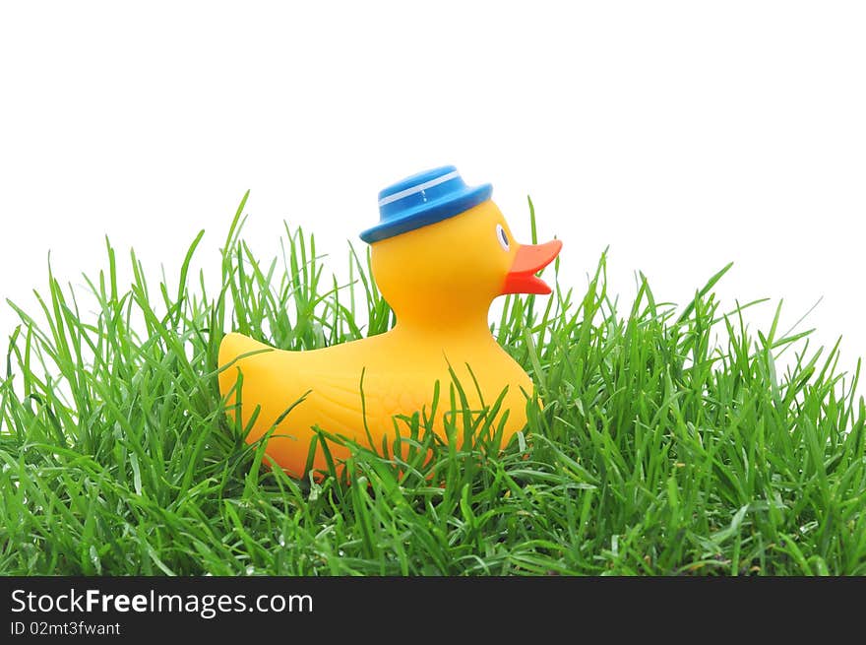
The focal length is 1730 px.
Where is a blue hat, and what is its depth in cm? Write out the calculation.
Position in the image: (423, 202)
Edges: (361, 233), (488, 183)
Size in the image = √((488 − 361)² + (233 − 183)²) = 136 px
True size ≈ 4.0 cm
Distance from the camera = focal length × true size ÷ size in the image = 1730 × 4.0 ÷ 136 = 50.9 cm
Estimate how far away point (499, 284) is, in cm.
51.3
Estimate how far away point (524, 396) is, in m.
0.515
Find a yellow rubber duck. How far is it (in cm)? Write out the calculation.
Position in the image: (425, 340)
Edges: (266, 449), (508, 233)
Size in the image = √((508 − 266)² + (449 − 233)²) = 324 px
True size ≈ 9.5 cm
Distance from the camera = focal length × true size ÷ size in the image = 1730 × 9.5 ÷ 324 = 50.7 cm
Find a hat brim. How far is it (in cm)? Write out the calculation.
Position in the image: (429, 213)
Edges: (361, 238), (492, 188)
Size in the image = √((492 − 361)² + (238 − 188)²) = 140 px
True size ≈ 4.1 cm
Distance from the camera = focal length × true size ÷ size in the image = 1730 × 4.1 ÷ 140 = 50.7 cm
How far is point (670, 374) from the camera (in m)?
0.552
